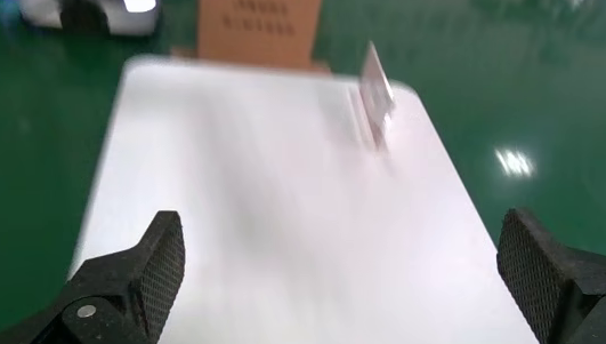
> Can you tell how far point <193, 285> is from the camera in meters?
0.571 m
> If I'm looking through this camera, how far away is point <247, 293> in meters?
0.573 m
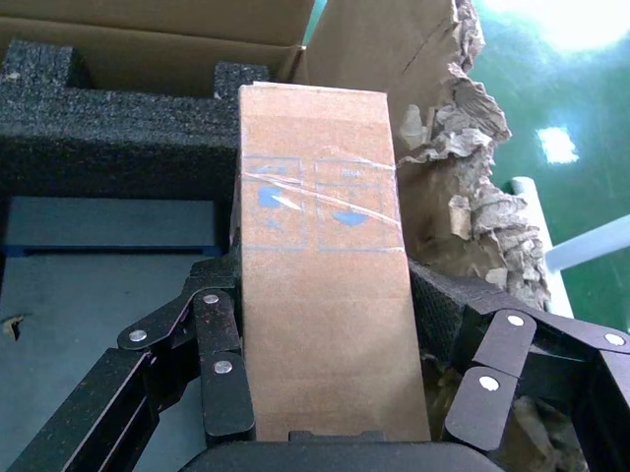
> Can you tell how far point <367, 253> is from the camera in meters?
0.130 m
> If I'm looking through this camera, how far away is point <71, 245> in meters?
0.313 m
